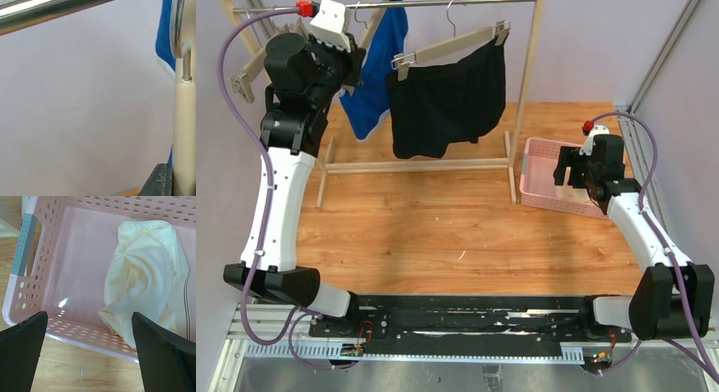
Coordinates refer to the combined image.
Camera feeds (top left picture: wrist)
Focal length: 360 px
Operator: Tell me the distance from the camera to the surface at (28, 118). Report lengths in inches. Leave out the unit.
Robot: 22.7
Operator: The surface at (136, 116) is how far from the camera? Report lengths in inches. Leave out the unit.
Robot: 23.4
Operator: Range to the surface at (93, 183)? Report lengths in inches. Leave out the unit.
Robot: 27.3
Operator: Tell me how far it is between the surface at (64, 74) and the surface at (2, 164). Report lengths in inches. Leave out the unit.
Robot: 8.1
Operator: In this picture, how far from the camera is the surface at (64, 74)? Report lengths in inches. Leave out the unit.
Robot: 21.0
Operator: If I'm looking through this camera, how far away is the surface at (96, 181)? Report lengths in inches. Leave out the unit.
Robot: 27.2
Operator: Between the surface at (26, 175) and the surface at (96, 181), how far is it? Report lengths in inches. Leave out the unit.
Robot: 4.9
